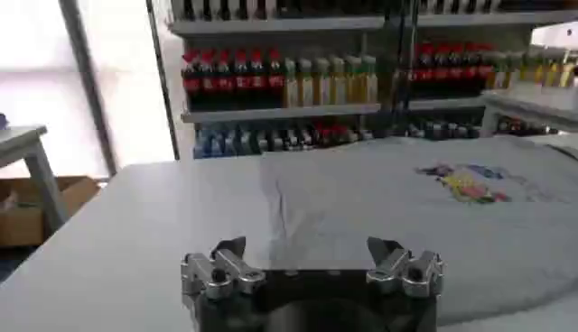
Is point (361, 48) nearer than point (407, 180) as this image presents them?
No

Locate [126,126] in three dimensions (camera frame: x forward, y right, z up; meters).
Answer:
(1.937, -1.065, 0.282)

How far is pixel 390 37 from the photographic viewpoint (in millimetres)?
1225

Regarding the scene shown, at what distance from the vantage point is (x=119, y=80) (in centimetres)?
182.9

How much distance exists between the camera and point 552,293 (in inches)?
10.11

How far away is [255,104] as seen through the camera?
1319 millimetres

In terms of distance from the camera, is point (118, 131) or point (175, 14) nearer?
point (175, 14)

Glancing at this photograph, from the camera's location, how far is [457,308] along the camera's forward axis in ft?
0.788

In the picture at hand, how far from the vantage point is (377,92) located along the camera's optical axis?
53.70 inches

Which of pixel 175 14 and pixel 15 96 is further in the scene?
pixel 15 96

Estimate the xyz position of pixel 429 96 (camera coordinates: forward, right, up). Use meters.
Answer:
(1.382, 0.650, 0.340)

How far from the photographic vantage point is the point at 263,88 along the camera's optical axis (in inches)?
50.92

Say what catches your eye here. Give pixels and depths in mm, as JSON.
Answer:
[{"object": "shirt", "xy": [424, 207], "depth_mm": 396}]

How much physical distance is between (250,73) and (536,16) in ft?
4.197

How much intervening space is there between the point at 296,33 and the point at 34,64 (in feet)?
5.117

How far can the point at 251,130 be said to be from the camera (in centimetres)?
151.5

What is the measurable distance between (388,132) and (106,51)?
168.3 centimetres

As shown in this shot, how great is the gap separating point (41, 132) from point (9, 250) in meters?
1.158
